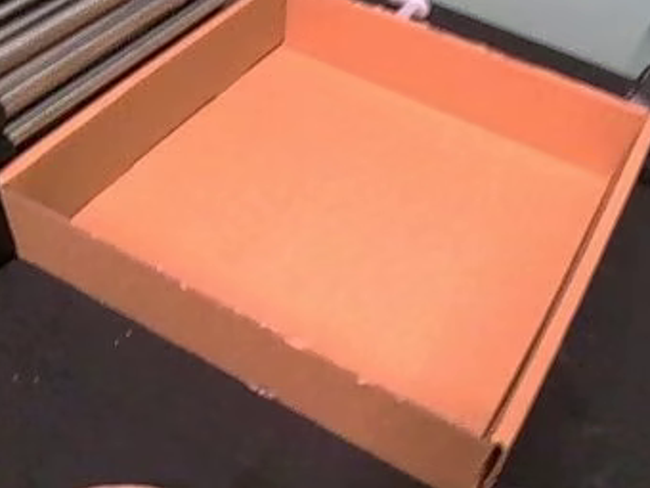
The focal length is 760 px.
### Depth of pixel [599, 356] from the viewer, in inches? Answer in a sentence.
Pixel [599, 356] is at a depth of 11.3 inches.

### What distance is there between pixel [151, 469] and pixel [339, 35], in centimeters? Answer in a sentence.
The distance from pixel [151, 469] to pixel [339, 35] is 25.0 centimeters.

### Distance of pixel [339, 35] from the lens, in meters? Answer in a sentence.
The range from the camera to pixel [339, 35] is 0.399 meters.

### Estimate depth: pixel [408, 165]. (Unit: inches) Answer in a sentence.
The z-distance from the camera to pixel [408, 165] is 14.1 inches.

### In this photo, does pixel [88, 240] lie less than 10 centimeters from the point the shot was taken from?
no

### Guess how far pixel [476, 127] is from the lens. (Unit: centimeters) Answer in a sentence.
The estimated depth of pixel [476, 127] from the camera is 38.3 centimeters.

